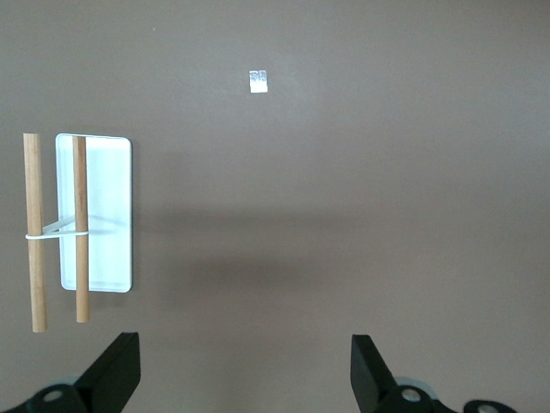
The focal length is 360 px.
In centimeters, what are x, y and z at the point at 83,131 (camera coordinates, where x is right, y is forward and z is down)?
(-27.8, 51.4, -11.0)

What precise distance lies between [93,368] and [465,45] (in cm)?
60.0

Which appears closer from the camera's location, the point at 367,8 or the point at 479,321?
the point at 367,8

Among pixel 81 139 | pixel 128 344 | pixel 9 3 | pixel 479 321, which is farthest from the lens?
pixel 479 321

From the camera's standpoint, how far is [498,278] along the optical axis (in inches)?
23.38

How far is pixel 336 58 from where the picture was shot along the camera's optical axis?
0.515m

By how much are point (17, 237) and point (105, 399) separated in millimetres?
539

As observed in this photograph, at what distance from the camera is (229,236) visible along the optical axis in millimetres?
555

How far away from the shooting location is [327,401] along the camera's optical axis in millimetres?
619

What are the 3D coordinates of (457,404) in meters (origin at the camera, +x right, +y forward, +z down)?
(0.323, 0.634, 0.350)

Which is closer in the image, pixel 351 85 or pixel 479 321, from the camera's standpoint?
pixel 351 85

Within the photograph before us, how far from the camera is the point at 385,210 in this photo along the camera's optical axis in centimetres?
56.1

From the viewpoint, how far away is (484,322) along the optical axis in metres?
0.608

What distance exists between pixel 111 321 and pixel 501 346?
2.155 feet

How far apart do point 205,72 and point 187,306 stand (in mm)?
361

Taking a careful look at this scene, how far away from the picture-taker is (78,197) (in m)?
0.429

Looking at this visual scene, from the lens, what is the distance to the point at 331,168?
0.544 m

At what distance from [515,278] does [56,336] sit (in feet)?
2.489

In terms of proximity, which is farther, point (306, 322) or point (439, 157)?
point (306, 322)

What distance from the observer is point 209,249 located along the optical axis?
558mm

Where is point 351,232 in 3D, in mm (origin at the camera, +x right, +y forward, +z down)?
(120, 565, 41)

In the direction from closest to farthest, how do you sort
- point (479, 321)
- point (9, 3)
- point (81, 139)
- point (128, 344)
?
point (128, 344)
point (81, 139)
point (9, 3)
point (479, 321)
